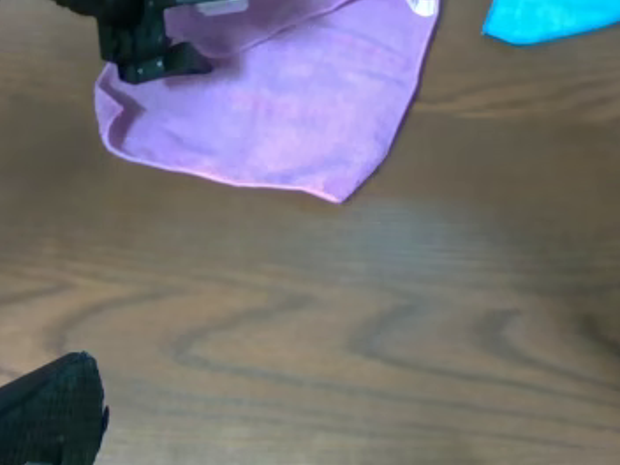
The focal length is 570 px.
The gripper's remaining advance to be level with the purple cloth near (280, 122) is 0.429 m.
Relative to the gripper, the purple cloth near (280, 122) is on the left.
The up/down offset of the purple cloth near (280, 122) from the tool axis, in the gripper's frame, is 0.082 m down.
